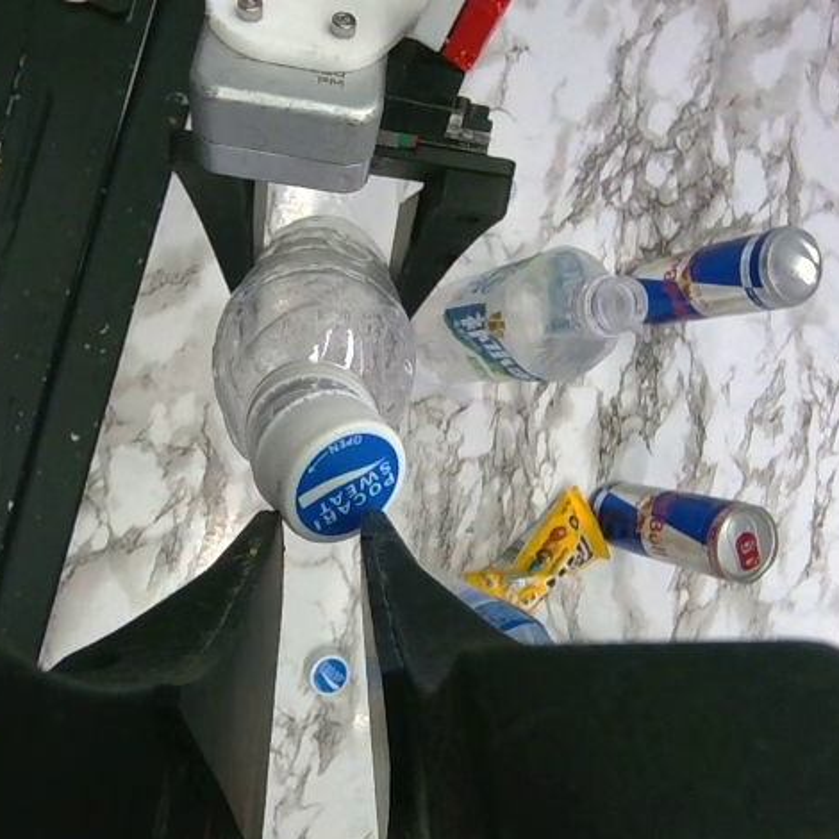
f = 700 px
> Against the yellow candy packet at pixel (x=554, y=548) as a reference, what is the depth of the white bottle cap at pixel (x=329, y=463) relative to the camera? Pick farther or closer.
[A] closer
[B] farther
[A]
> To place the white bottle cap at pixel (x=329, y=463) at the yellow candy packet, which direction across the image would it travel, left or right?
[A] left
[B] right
[B]
